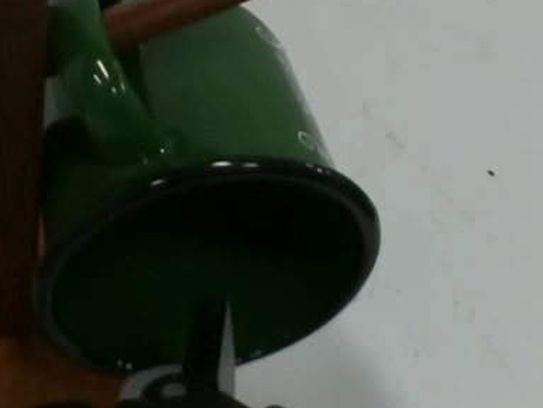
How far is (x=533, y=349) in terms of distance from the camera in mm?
334

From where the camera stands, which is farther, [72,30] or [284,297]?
[284,297]

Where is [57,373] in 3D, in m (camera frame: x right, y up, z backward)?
(-0.068, -0.054, -0.271)

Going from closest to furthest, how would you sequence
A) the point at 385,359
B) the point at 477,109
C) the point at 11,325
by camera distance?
the point at 11,325 < the point at 385,359 < the point at 477,109

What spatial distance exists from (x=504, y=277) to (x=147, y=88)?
205 millimetres

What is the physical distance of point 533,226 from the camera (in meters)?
0.373

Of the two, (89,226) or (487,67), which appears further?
(487,67)

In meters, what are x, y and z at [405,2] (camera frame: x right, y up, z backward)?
(0.071, 0.106, -0.451)

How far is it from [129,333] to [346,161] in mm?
169

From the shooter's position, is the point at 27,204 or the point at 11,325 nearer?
the point at 27,204

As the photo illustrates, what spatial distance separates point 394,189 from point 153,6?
197 millimetres

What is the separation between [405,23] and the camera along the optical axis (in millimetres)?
441

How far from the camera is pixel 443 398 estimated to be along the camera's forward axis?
0.313 m

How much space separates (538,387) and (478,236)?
0.069 meters

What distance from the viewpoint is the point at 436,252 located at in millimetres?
354

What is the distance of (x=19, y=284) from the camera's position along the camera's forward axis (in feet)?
0.824

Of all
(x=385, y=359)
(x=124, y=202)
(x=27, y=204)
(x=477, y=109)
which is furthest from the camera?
(x=477, y=109)

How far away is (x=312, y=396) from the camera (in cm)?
30.3

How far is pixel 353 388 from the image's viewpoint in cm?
30.8

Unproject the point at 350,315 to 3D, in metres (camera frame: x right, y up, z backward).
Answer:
(0.030, -0.043, -0.327)

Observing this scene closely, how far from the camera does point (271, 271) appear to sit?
0.804 ft
